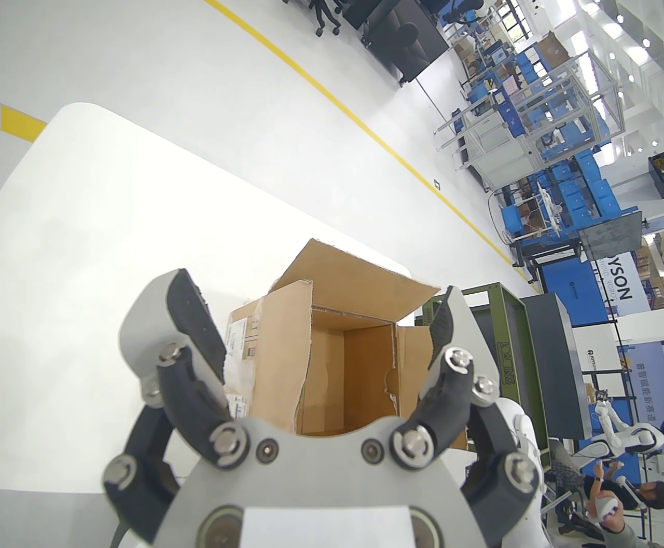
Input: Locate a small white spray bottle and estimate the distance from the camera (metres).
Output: not in view
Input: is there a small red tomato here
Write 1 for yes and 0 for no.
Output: 0
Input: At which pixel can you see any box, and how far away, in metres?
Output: (280, 333), 0.30 m
